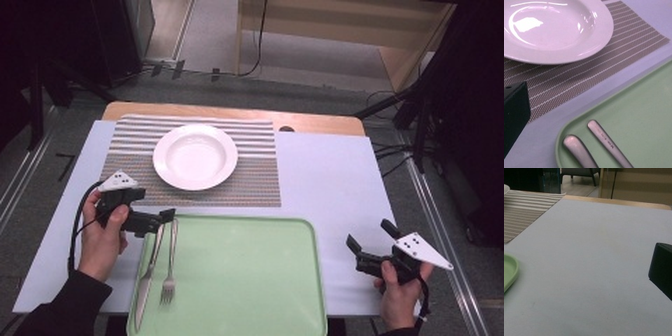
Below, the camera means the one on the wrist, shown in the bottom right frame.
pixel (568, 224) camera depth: 31.4 cm.
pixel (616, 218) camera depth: 34.3 cm.
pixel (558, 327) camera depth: 14.4 cm.
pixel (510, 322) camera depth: 14.3 cm.
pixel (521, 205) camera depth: 38.9 cm.
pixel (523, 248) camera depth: 23.9 cm.
